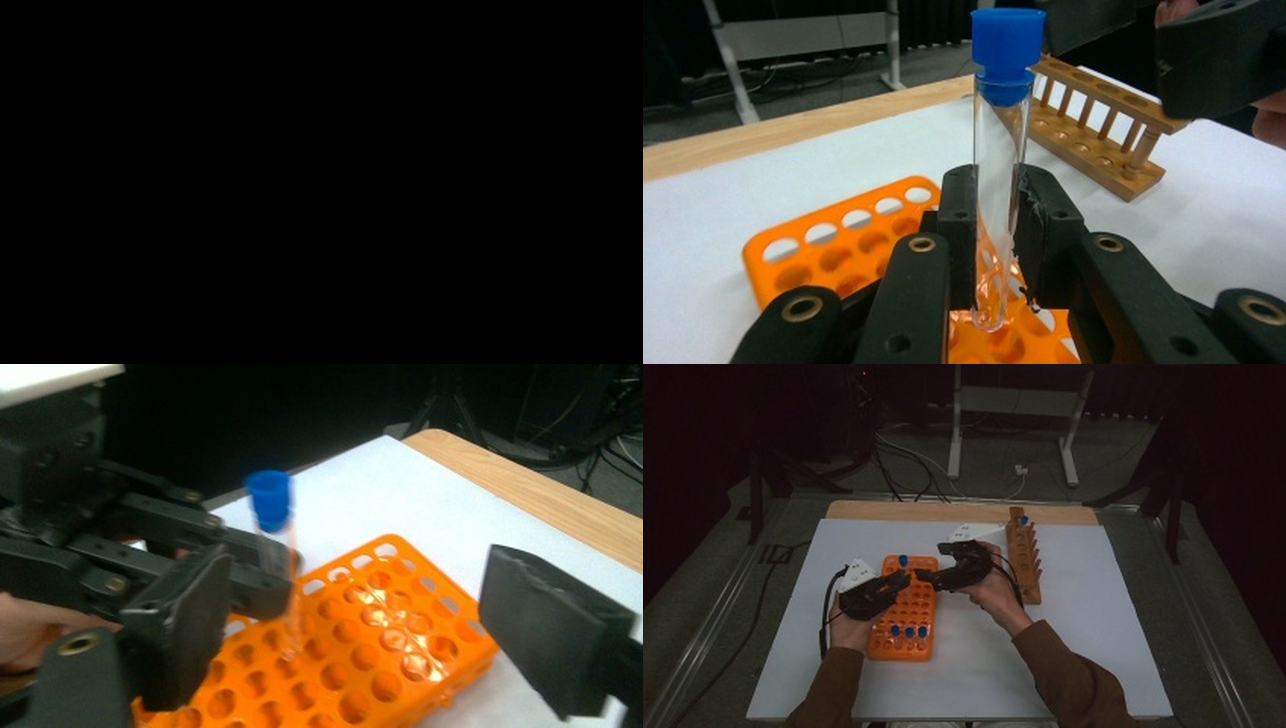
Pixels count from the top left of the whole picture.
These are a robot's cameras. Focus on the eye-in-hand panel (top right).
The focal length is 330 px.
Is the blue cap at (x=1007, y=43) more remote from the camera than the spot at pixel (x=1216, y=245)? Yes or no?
no
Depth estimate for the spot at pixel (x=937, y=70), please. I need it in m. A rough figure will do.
~2.17m
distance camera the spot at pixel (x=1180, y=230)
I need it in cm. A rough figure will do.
~30cm
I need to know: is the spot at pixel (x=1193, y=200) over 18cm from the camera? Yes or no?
yes
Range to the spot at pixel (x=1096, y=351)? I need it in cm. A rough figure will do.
~7cm
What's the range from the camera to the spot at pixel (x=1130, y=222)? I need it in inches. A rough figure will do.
~12in
